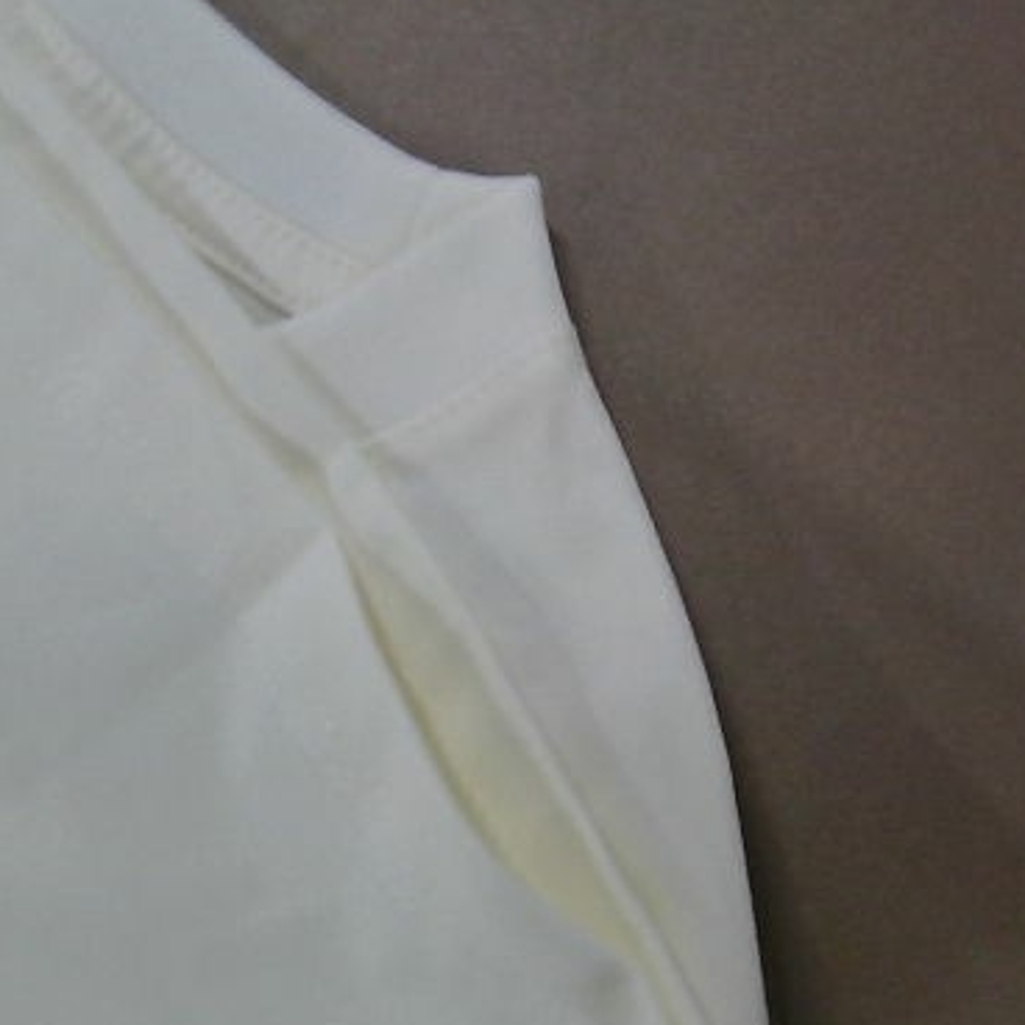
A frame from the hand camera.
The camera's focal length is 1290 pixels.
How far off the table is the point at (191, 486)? 0.0 inches
